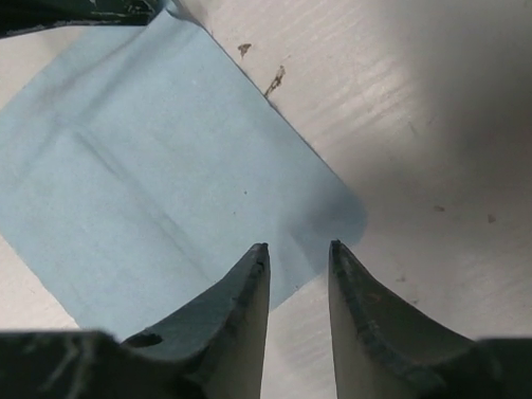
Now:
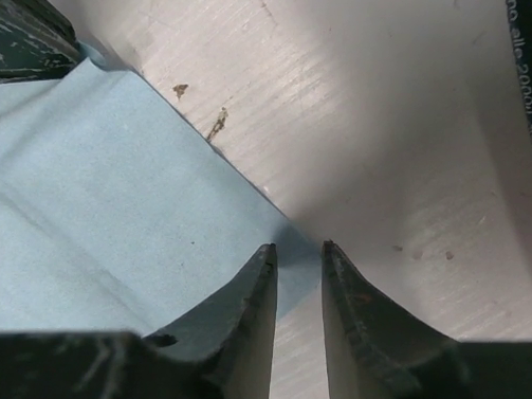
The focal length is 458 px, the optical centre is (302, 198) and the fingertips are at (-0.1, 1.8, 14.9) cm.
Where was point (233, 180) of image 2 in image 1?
[285, 134]
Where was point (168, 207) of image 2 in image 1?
[226, 158]
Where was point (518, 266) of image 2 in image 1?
out of view
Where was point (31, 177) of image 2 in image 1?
[110, 125]
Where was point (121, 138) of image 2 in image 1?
[189, 92]
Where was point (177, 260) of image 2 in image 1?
[230, 209]
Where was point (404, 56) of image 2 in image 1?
[453, 18]
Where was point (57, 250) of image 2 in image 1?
[127, 194]
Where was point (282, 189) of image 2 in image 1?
[331, 145]
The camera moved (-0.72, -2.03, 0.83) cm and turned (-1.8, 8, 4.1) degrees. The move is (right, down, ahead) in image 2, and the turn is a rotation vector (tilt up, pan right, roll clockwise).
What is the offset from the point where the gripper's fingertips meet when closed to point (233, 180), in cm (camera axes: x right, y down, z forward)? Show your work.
In image 1: (285, 134)
Lens distortion: small
Corrected for the turn = (285, 134) rotated by (1.8, -8, -4.1) degrees = (215, 122)
Parallax in y = 122 - 180 = -58 px
Pixels from centre = 122 - 198 = -76 px
Depth = (focal length · move down - pixels from centre · move ahead) / parallax = (458 · (-2.03) - (-76) · 0.83) / (-58) = (-929.74 - (-63.08)) / (-58) = -866.66 / (-58) = 14.9 cm
Right of the camera = (x - centre x) · depth / focal length = (233 - 302) · 14.9 / 458 = -2.2 cm
Down from the camera = (y - centre y) · depth / focal length = (180 - 198) · 14.9 / 458 = -0.6 cm
From the fingertips = (right, down, depth) - fingertips = (-2.2, -0.6, 14.9) - (-0.1, 1.8, 14.9) = (-2.1, -2.4, 0.0) cm
Would the fingertips close on that exact spot? no
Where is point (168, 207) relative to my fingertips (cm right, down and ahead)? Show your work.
In image 1: (226, 158)
Lens distortion: small
Corrected for the turn = (226, 158) rotated by (1.8, -8, -4.1) degrees = (155, 150)
Parallax in y = 150 - 207 = -57 px
Pixels from centre = 150 - 198 = -48 px
Depth = (focal length · move down - pixels from centre · move ahead) / parallax = (458 · (-2.03) - (-48) · 0.83) / (-57) = (-929.74 - (-39.84)) / (-57) = -889.9 / (-57) = 15.6 cm
Right of the camera = (x - centre x) · depth / focal length = (168 - 302) · 15.6 / 458 = -4.6 cm
Down from the camera = (y - centre y) · depth / focal length = (207 - 198) · 15.6 / 458 = 0.3 cm
From the fingertips = (right, down, depth) - fingertips = (-4.6, 0.3, 15.6) - (-0.1, 1.8, 14.9) = (-4.5, -1.5, 0.7) cm
Would the fingertips close on that exact spot? no
